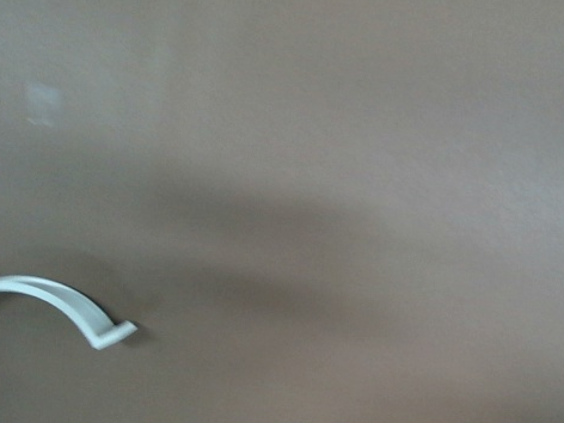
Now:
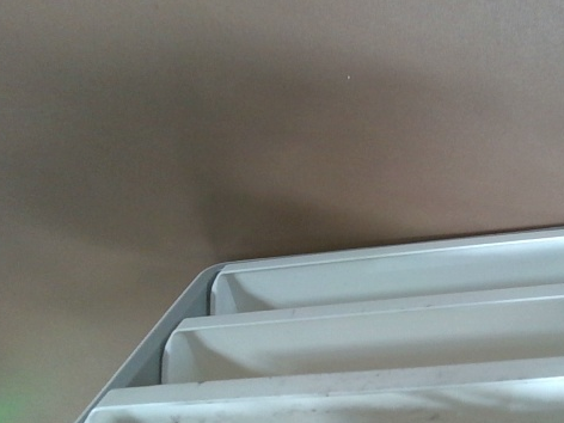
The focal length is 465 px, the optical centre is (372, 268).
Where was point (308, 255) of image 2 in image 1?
out of view
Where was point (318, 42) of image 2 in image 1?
out of view
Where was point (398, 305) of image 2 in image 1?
out of view
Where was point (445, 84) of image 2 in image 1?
out of view
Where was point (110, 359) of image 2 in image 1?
out of view
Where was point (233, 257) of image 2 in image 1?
out of view
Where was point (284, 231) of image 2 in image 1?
out of view
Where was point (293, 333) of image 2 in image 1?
out of view
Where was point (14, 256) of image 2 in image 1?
out of view
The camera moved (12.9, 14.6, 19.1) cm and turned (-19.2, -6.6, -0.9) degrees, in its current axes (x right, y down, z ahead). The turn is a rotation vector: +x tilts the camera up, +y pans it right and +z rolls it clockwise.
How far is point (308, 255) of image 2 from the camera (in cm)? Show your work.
Same point in image 1: out of view, so can't triangulate
Estimated depth: about 32.2 cm
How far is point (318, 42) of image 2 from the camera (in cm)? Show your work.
Same point in image 1: out of view, so can't triangulate
Estimated depth: about 25.9 cm
